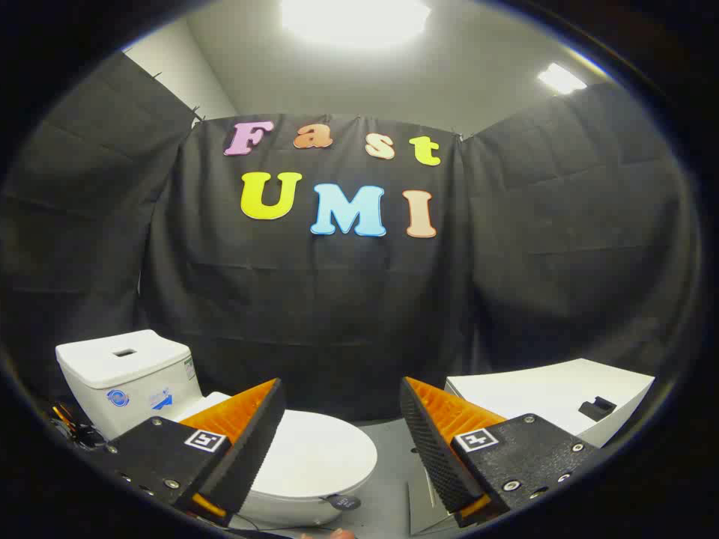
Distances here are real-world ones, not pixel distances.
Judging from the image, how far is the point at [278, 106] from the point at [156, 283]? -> 2.728 meters
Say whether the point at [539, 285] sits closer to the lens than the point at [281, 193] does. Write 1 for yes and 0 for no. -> 1
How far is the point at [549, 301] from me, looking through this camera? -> 0.734 meters
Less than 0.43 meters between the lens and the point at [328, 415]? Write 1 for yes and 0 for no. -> 0
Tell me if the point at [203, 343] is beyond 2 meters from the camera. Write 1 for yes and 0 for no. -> 0
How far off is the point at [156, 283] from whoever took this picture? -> 0.887 meters
